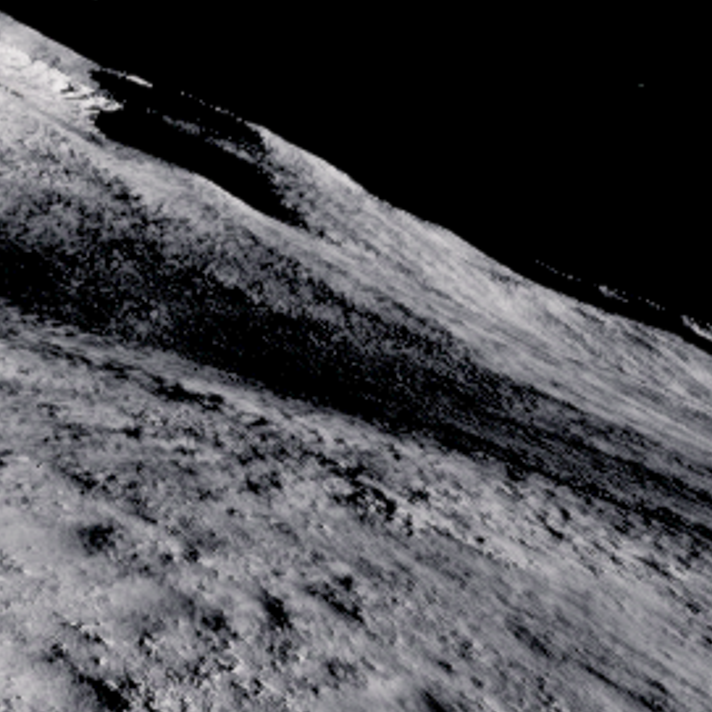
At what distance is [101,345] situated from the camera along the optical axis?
48.3m

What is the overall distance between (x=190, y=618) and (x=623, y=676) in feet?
20.8

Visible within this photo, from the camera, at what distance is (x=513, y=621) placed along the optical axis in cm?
1205

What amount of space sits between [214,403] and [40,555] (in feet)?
67.0

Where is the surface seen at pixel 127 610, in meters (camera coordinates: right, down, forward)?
(-1.91, 2.26, 7.83)

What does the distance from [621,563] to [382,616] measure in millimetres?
13393

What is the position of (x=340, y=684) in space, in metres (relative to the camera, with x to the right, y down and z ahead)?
(-0.07, 2.98, 7.71)

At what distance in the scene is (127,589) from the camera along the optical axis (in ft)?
27.4

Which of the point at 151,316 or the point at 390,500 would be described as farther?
the point at 151,316

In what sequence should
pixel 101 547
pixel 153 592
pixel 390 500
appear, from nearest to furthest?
pixel 153 592, pixel 101 547, pixel 390 500

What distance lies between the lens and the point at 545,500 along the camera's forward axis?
29.7m

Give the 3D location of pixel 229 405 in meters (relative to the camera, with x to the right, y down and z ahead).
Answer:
(-3.97, 1.76, 29.69)

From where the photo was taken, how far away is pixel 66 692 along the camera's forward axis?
19.9 feet

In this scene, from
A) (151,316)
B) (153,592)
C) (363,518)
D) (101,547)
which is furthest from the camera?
(151,316)

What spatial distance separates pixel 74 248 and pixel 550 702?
79.3m

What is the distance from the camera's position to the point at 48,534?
360 inches

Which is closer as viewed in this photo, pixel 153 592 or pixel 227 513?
pixel 153 592

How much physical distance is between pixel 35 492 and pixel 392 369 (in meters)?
59.8

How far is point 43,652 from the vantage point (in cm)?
652

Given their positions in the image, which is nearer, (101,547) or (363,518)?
(101,547)

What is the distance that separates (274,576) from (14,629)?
3.98 m

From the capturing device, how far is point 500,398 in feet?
232

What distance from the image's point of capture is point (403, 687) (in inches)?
320
